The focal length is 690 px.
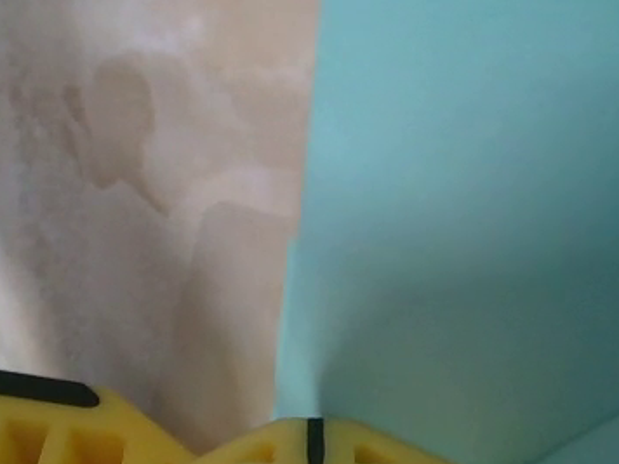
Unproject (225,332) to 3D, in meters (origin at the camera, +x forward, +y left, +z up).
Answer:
(0.116, 0.014, -0.017)

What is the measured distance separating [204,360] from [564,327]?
0.073 m

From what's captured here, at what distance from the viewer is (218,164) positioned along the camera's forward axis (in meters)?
0.108

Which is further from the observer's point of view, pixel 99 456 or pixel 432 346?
pixel 99 456

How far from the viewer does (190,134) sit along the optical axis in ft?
0.367

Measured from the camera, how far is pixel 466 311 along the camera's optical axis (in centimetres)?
7.6

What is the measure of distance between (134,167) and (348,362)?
0.198ft

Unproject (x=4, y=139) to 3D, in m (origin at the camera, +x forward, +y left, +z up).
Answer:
(0.185, 0.083, 0.025)

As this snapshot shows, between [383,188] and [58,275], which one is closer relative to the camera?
[383,188]

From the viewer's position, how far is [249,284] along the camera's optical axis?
0.352ft

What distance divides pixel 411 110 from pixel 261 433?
4.3 centimetres

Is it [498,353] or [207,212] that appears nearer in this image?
[498,353]

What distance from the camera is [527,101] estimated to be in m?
0.065

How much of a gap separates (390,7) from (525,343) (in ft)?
0.128

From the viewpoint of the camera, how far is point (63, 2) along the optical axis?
139 millimetres

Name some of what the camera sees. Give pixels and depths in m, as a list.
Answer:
- paper (593, 103): 0.060 m

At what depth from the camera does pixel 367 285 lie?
8.7cm

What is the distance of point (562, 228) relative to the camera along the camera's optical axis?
0.213 ft
